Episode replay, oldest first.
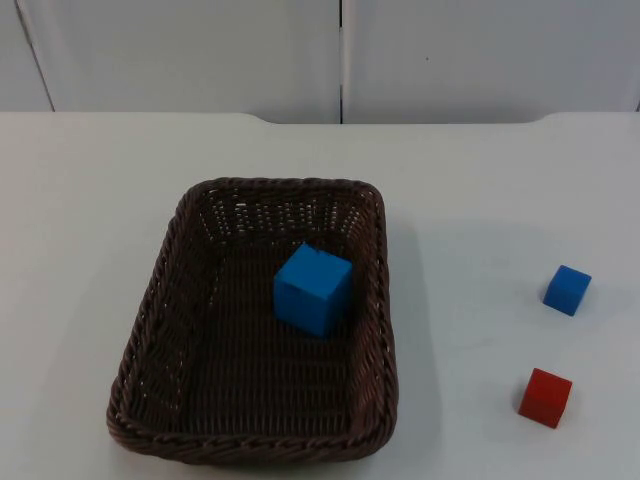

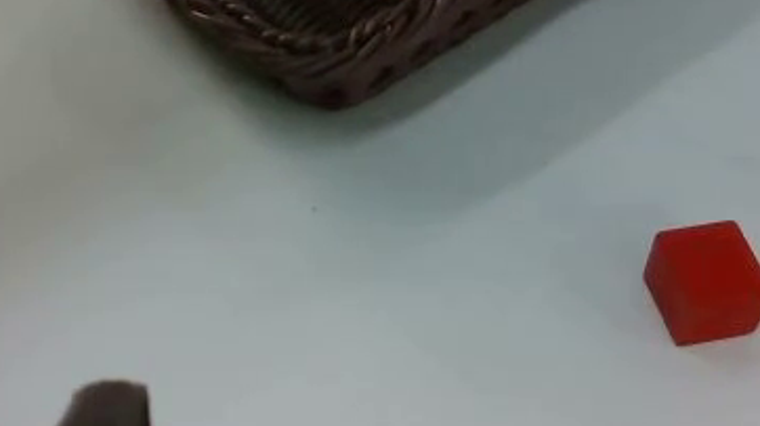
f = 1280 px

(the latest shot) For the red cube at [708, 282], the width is 3.8 cm.
